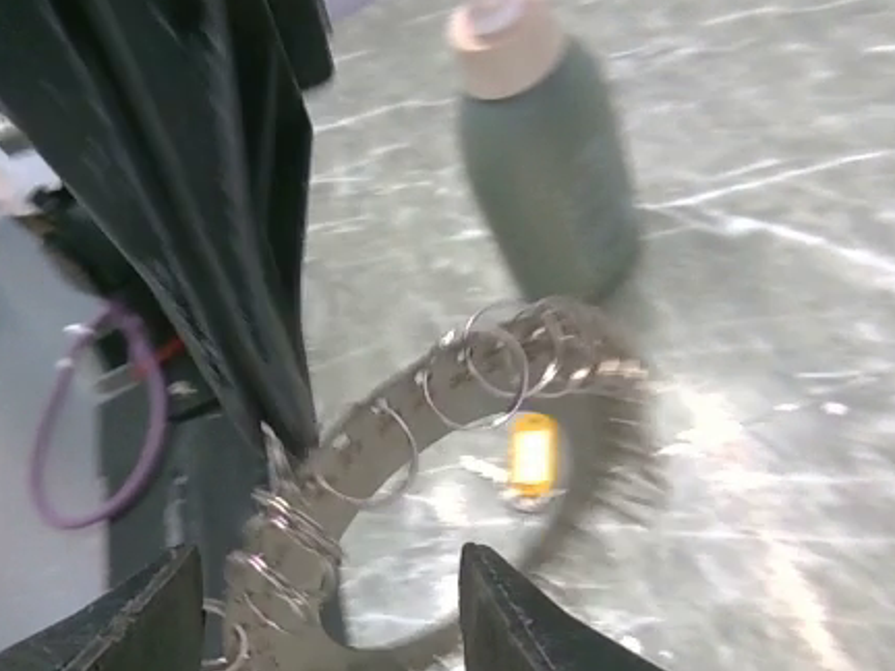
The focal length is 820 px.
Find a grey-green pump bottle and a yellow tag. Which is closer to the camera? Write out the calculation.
Grey-green pump bottle: at (537, 127), depth: about 35.8 cm
Yellow tag: at (533, 464), depth: about 42.1 cm
Depths: 35.8 < 42.1
Closer: grey-green pump bottle
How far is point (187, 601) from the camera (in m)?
0.13
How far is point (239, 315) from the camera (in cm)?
14.5
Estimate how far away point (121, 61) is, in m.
0.12
